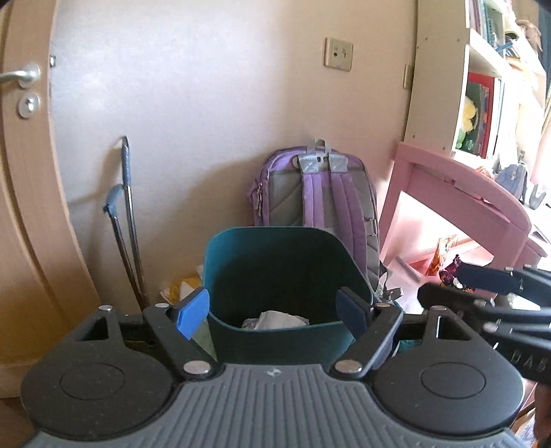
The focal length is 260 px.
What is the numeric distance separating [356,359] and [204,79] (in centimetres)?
60.7

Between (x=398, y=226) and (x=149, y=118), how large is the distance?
0.950 meters

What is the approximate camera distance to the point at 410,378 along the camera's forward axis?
51mm

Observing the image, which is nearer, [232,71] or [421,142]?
[232,71]

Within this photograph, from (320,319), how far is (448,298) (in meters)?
0.381

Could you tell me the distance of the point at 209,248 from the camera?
392 millimetres

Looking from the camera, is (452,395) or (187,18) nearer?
(452,395)

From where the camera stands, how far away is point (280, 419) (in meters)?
0.043

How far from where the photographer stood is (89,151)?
48.4cm

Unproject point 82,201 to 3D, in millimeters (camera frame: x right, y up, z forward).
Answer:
(-489, 73, 531)

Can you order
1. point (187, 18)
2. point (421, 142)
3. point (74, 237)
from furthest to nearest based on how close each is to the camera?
point (421, 142) → point (74, 237) → point (187, 18)

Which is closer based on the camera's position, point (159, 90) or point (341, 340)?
point (341, 340)

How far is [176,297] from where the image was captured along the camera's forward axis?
28.02 inches

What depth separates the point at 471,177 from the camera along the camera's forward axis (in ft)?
1.615

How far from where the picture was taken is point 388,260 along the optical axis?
1.024 meters

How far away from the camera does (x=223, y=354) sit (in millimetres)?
314

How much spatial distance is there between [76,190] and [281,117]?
55.8cm

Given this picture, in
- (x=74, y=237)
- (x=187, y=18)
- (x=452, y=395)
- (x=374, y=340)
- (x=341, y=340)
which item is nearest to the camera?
(x=452, y=395)

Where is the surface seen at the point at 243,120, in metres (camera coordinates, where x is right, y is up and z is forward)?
(-0.071, 0.264, 0.582)

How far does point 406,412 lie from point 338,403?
1.6cm

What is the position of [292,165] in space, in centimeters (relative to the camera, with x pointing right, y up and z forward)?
(4.8, 15.5, 60.7)

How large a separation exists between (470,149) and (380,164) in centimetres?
33.0

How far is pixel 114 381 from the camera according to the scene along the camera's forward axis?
0.047 meters
